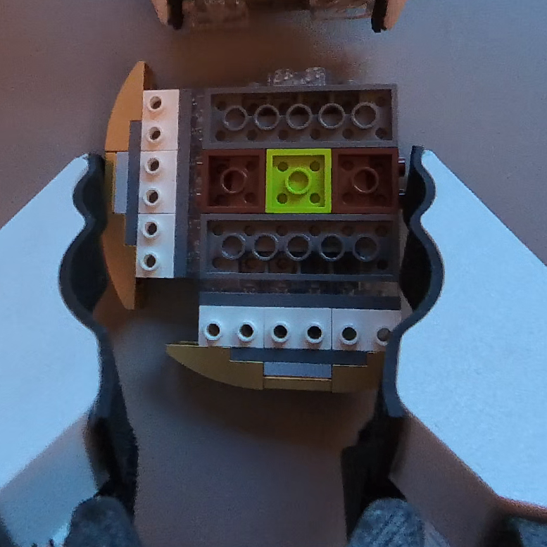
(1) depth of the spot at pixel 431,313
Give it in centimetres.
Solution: Around 8.7 cm.
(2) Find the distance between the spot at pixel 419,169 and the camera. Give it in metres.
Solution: The camera is 0.120 m from the spot at pixel 419,169.
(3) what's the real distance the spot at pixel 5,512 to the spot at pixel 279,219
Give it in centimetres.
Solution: Approximately 8.7 cm.
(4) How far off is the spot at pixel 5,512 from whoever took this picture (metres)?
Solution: Depth: 0.065 m.
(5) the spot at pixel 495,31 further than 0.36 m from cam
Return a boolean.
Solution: False
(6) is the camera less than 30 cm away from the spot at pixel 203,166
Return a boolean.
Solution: True
